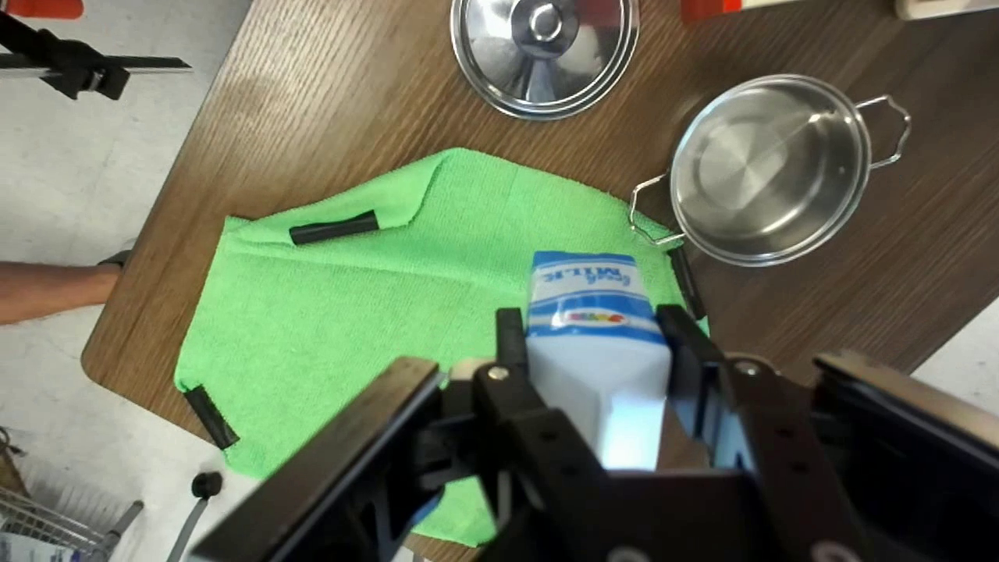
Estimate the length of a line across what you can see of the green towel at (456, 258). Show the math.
Actual span: about 29.8 cm
Edge pixels: (175, 377), (609, 195)
Apparent span = sqrt((609 - 175)^2 + (377 - 195)^2) = 471 px
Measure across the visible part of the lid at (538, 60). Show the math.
Actual span: about 9.0 cm
Edge pixels: (458, 60), (629, 60)
Apparent span = 629 - 458 = 171 px
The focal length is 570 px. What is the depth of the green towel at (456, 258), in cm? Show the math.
Distance from the camera = focal length * actual span / apparent span = 570 * 29.8 / 471 = 36.1 cm
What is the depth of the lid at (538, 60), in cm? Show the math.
Distance from the camera = focal length * actual span / apparent span = 570 * 9.0 / 171 = 30.0 cm
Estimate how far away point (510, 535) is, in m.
0.08
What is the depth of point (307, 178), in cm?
32.9
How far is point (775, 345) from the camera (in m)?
0.36
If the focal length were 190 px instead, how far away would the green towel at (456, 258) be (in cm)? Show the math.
Distance from the camera = focal length * actual span / apparent span = 190 * 29.8 / 471 = 12.0 cm
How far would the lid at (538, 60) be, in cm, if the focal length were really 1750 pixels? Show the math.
Distance from the camera = focal length * actual span / apparent span = 1750 * 9.0 / 171 = 92.1 cm
